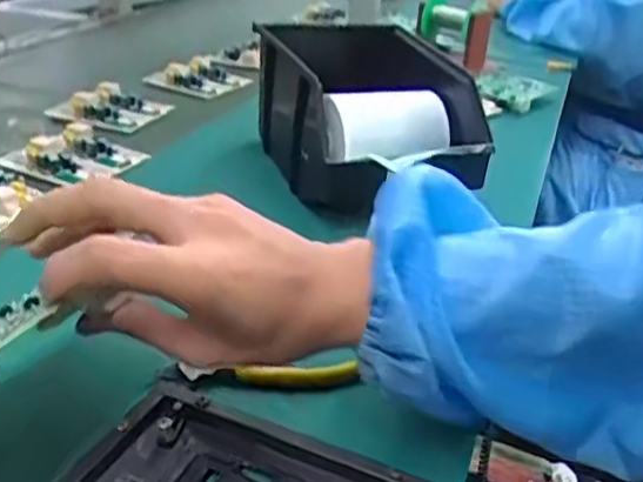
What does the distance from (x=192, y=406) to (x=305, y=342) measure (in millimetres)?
78

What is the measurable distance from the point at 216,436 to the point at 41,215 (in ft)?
0.466

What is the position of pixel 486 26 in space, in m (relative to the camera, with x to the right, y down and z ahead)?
(0.204, -0.266, 0.917)

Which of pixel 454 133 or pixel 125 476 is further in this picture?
pixel 454 133

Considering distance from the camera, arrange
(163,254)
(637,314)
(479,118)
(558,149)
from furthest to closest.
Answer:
(558,149), (479,118), (637,314), (163,254)

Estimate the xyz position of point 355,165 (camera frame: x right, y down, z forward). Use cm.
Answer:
(2.6, -5.8, 56.7)

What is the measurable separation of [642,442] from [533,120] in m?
0.517

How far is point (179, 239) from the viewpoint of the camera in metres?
0.320

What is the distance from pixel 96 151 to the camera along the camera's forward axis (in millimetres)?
699

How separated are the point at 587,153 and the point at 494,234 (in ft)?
2.984

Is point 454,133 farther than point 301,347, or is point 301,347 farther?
point 454,133

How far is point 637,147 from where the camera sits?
1.222m

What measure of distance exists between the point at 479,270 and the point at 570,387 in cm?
8.2

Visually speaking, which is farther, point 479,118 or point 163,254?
point 479,118

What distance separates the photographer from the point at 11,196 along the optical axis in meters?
0.594

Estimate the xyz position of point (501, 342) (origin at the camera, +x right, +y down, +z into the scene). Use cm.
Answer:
(8.8, 4.9, 35.9)

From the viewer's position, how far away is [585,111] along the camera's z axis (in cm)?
116.8

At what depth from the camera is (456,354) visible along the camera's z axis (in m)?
0.345

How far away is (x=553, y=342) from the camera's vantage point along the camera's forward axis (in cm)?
35.8

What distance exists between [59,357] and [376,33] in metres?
0.417

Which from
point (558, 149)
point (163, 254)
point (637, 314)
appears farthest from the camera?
point (558, 149)

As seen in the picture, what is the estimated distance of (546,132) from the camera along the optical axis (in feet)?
2.761

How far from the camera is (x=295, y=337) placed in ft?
1.156
